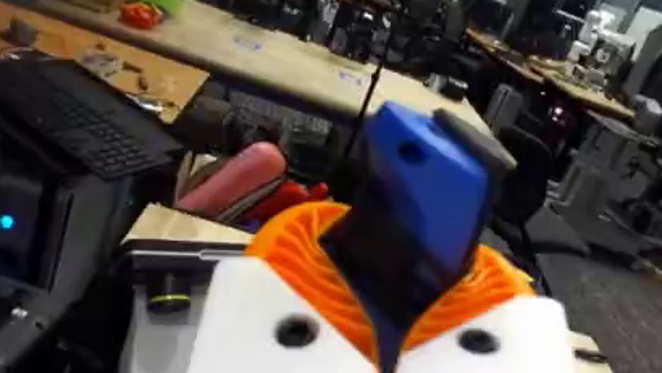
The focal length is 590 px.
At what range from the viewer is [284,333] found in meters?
0.139

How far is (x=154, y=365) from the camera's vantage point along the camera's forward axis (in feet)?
0.958

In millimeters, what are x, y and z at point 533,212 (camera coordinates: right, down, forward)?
(887, 113, 2540)

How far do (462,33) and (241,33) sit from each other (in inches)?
127.26

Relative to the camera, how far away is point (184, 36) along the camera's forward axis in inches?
93.67

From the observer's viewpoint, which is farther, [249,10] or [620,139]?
[620,139]

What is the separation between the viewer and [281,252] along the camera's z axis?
0.166 m

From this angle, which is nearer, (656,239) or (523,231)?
(523,231)

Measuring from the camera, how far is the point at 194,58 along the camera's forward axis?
220.5 centimetres

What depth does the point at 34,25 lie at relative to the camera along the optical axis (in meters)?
1.830

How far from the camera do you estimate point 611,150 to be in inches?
162.96

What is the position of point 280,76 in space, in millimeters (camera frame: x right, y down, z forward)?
(-200, -437, 2348)

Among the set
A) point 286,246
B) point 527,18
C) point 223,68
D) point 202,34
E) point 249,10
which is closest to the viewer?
point 286,246

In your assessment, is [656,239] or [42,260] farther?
[656,239]

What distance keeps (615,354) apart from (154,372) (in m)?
2.960

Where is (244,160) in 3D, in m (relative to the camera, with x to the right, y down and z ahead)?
(-0.168, -0.051, 1.170)

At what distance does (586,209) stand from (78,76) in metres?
3.883

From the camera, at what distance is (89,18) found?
2.112m

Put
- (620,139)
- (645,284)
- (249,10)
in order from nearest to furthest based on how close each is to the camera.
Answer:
(249,10)
(645,284)
(620,139)

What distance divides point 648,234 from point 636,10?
2733mm

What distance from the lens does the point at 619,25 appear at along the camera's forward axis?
19.266ft

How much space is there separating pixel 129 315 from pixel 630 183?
190.39 inches

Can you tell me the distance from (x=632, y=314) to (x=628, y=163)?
143.8cm
